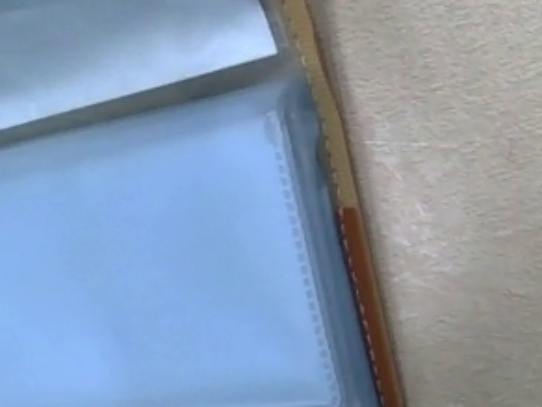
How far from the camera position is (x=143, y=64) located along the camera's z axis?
0.15 metres

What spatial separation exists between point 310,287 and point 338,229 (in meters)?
0.01

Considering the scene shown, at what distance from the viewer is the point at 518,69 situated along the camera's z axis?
0.426 feet

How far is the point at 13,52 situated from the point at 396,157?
7.0 cm

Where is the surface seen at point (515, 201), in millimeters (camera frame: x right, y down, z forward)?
(42, 0, 134)

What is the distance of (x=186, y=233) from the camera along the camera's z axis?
0.471ft

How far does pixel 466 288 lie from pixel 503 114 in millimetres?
31

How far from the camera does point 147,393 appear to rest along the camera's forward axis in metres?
0.15

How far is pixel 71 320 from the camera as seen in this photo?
15.9cm

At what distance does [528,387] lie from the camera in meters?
0.14

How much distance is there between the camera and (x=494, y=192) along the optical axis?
0.443 ft

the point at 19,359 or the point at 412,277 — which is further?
the point at 19,359

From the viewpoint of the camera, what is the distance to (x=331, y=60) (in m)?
0.14

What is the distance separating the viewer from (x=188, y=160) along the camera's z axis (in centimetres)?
14.1

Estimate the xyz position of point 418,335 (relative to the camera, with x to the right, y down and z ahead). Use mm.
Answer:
(28, 24, 146)

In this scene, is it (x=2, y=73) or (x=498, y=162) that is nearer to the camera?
(x=498, y=162)

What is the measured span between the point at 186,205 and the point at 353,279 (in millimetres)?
32

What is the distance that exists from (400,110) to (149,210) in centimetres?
4.7

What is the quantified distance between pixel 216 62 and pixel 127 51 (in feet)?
0.05

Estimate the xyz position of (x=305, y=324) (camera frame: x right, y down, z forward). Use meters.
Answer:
(0.006, 0.021, 0.137)
